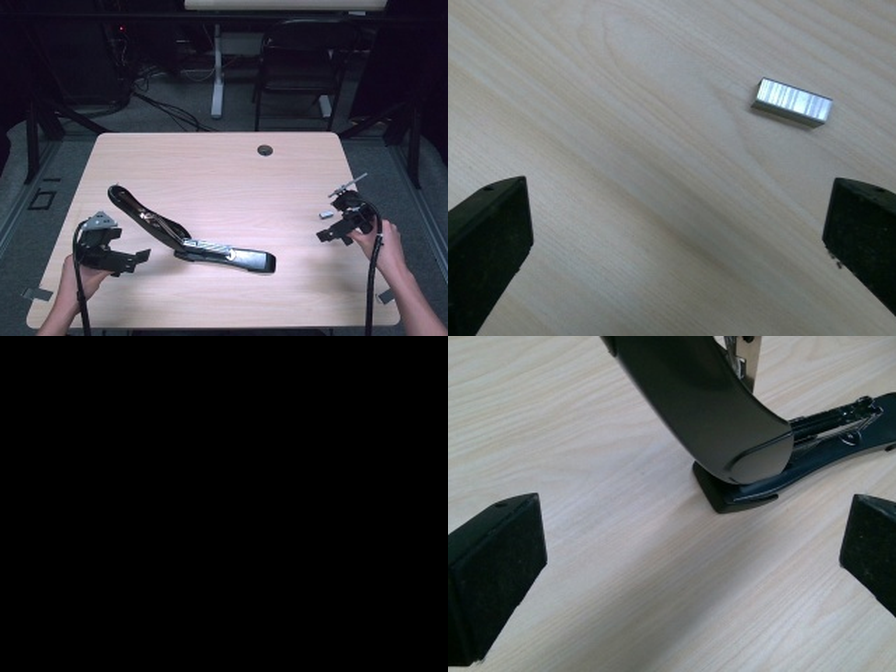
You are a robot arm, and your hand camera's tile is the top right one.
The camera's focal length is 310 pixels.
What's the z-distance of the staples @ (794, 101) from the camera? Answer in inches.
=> 5.6
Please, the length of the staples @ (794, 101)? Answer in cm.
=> 3.5
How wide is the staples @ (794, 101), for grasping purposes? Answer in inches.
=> 0.6
